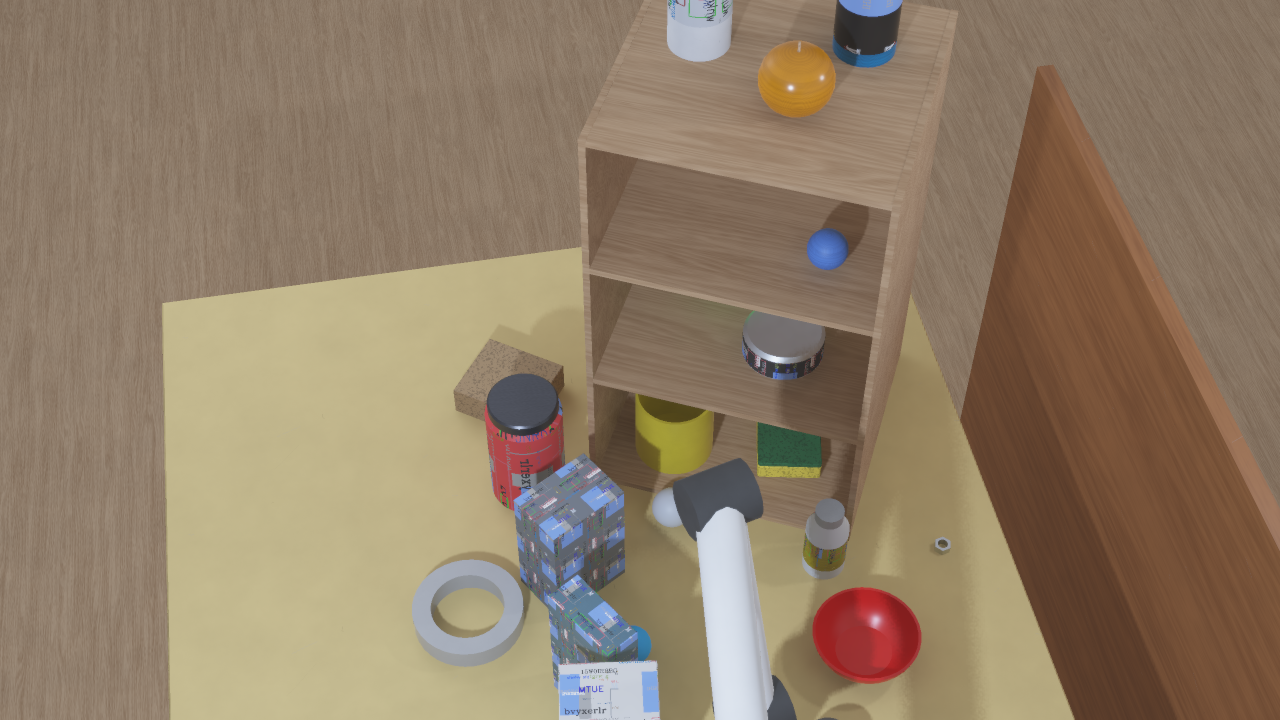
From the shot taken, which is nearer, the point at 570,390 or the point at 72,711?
the point at 570,390

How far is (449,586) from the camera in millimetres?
1871

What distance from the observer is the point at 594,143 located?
1.59m

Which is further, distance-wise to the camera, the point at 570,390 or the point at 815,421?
the point at 570,390

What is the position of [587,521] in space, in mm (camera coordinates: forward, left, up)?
(1773, 52, -160)

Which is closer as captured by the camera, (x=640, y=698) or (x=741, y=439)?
(x=640, y=698)

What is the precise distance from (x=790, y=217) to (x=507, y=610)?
49.5cm

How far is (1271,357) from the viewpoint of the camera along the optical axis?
3147 mm

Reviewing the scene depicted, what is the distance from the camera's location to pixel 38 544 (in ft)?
9.49

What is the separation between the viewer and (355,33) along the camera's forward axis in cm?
372.0

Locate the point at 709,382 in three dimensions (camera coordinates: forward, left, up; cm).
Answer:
(184.3, -7.2, -2.3)

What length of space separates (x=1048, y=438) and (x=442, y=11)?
6.377 feet

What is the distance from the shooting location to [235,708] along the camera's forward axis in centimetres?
179.3

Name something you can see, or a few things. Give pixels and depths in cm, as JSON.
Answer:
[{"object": "box", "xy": [571, 529], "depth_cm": 176.1}, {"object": "bowl", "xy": [866, 635], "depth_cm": 184.3}]

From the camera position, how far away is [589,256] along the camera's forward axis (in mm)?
1708

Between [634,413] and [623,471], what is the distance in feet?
0.27

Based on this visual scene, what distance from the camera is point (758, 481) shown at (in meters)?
1.97

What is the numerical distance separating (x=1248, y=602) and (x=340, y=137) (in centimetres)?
221.9
